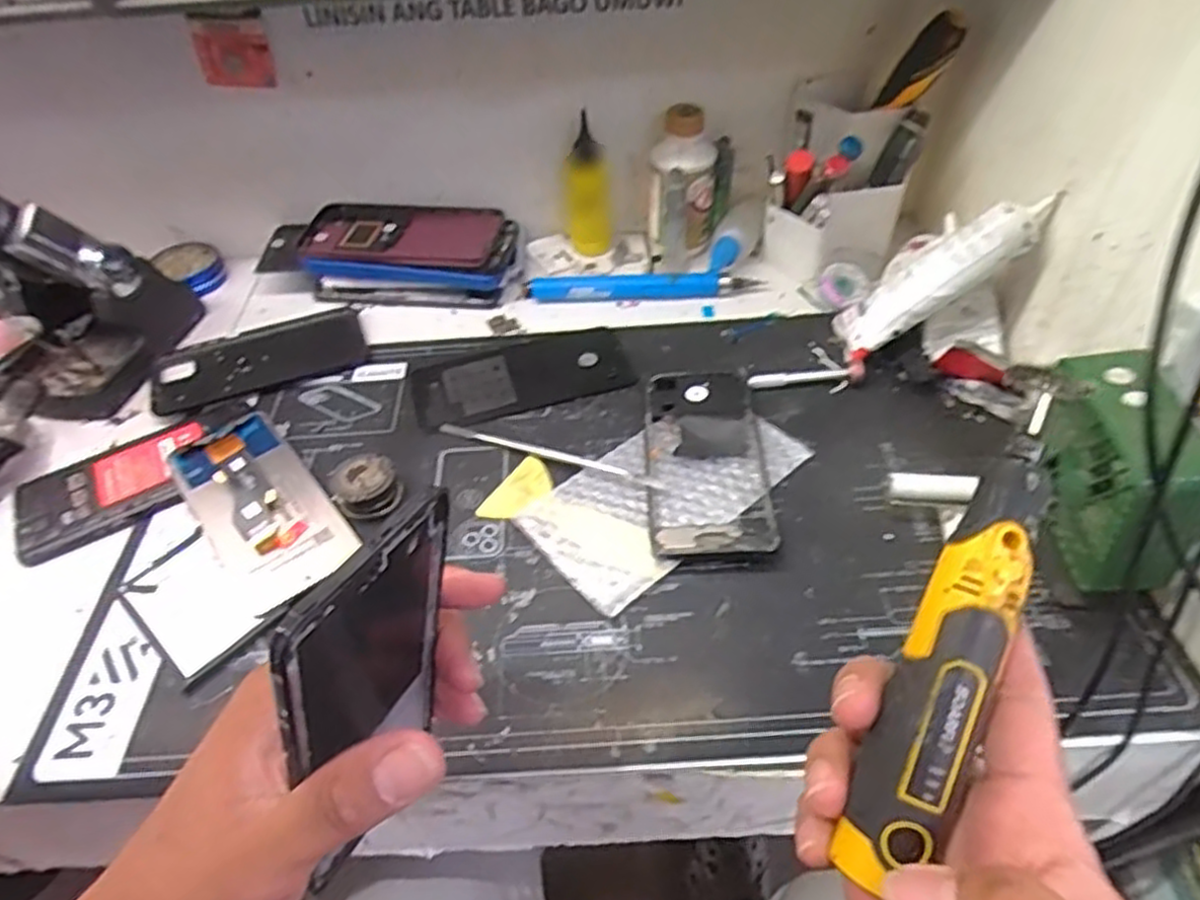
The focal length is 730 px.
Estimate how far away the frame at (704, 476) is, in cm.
46.9
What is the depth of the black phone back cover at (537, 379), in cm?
54.4
